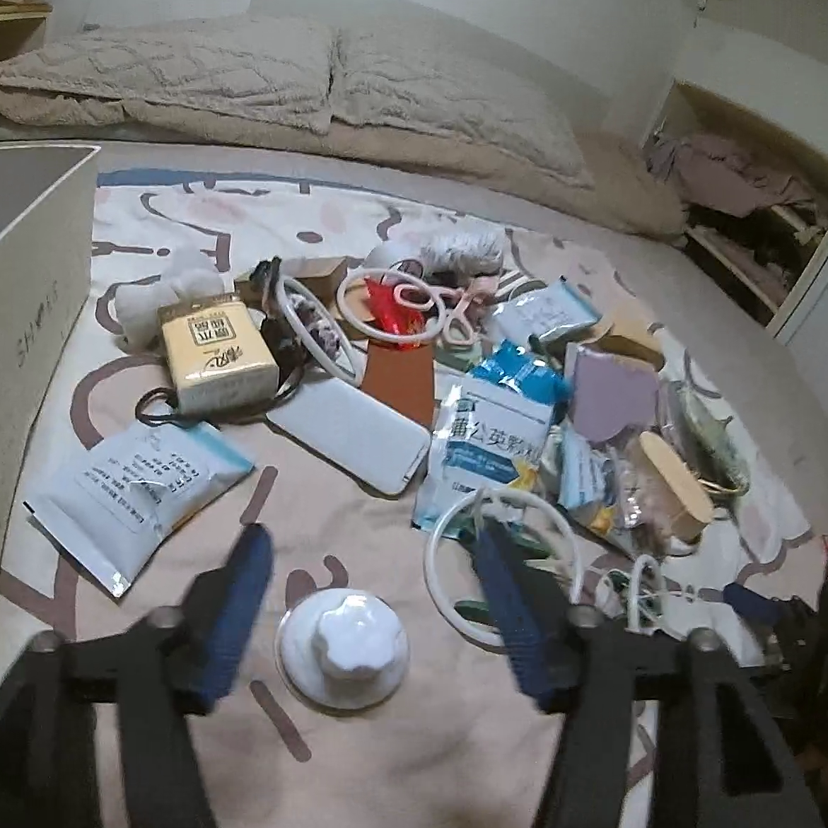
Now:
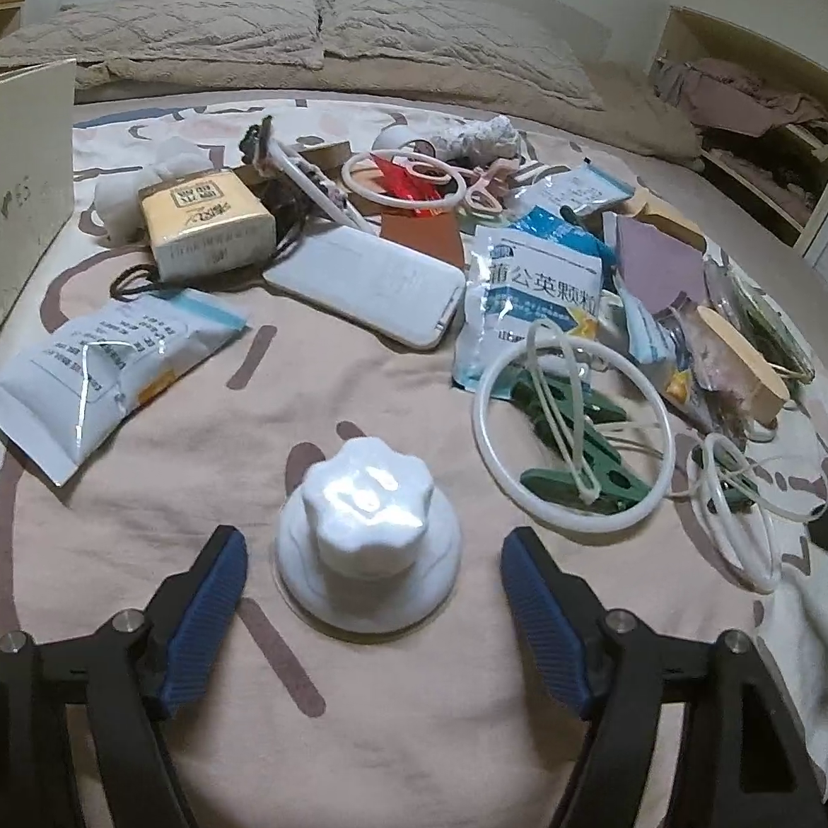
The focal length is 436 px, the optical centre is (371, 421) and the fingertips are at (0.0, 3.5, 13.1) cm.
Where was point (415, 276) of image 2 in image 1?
[389, 434]
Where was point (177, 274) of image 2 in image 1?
[195, 409]
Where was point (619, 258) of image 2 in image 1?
[574, 392]
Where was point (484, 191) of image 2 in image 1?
[462, 318]
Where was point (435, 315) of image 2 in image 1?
[403, 470]
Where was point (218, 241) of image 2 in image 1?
[232, 385]
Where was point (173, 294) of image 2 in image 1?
[191, 426]
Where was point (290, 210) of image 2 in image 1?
[291, 354]
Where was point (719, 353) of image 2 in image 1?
[648, 485]
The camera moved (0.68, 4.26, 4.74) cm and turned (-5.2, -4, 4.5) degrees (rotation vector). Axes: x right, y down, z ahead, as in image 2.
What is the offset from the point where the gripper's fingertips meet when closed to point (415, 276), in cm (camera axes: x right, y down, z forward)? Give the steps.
In image 1: (389, 434)
Lens distortion: small
Corrected for the turn = (389, 434) rotated by (5.2, 4, -4.5) degrees = (419, 392)
Shift in y = 392 - 276 = 116 px
Pixels from centre = 392 - 421 = -29 px
Depth = (focal length × move down - pixels from centre × move ahead) / shift = (436 × 4.26 - (-29) × 4.74) / 116 = (1857.36 - (-137.46)) / 116 = 1994.82 / 116 = 17.2 cm
Right of the camera ≈ 1.8 cm
Down from the camera ≈ -6.0 cm
Offset = (right, down, depth) - fingertips = (1.8, -6.0, 17.2) - (0.0, 3.5, 13.1) = (1.8, -9.5, 4.1) cm
Would the fingertips close on that exact spot? no
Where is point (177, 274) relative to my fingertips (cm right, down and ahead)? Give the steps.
In image 1: (195, 409)
Lens distortion: too large to triangulate
Depth ≈ 16.1 cm
Right of the camera ≈ -8.1 cm
Down from the camera ≈ -6.1 cm
Offset = (right, down, depth) - fingertips = (-8.1, -6.1, 16.1) - (0.0, 3.5, 13.1) = (-8.1, -9.6, 3.0) cm
Would the fingertips close on that exact spot? no
